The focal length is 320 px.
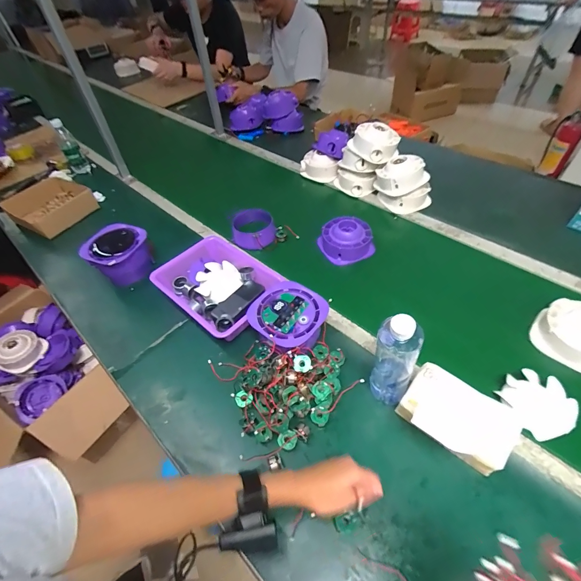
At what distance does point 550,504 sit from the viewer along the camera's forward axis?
1.584 feet

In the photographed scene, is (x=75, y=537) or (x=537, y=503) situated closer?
(x=75, y=537)

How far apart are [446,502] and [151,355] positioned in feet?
2.04

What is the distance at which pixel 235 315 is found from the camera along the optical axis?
698mm

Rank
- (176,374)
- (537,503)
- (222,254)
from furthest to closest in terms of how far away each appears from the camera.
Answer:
1. (222,254)
2. (176,374)
3. (537,503)

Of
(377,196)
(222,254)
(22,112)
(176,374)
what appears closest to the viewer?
(176,374)

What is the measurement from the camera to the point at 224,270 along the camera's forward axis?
0.80 metres

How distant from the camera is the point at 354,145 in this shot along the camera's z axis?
0.98 metres

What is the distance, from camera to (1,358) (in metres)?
1.09

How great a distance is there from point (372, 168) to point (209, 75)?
29.87 inches

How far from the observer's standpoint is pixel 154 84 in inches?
75.94

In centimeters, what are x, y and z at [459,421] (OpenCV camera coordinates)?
(26.8, 20.7, 50.8)

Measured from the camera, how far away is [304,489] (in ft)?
1.34

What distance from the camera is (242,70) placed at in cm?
170.8

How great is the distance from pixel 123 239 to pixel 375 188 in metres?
0.74

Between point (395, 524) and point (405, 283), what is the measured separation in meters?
0.70

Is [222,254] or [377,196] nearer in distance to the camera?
[222,254]

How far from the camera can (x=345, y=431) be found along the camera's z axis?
57.7cm

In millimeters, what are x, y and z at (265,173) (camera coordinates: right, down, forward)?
(-103, -478, 1306)

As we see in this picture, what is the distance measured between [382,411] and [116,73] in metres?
2.60

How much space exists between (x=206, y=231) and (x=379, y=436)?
0.74 metres

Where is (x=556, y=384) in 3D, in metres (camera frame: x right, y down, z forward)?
(0.478, 0.169, 0.577)
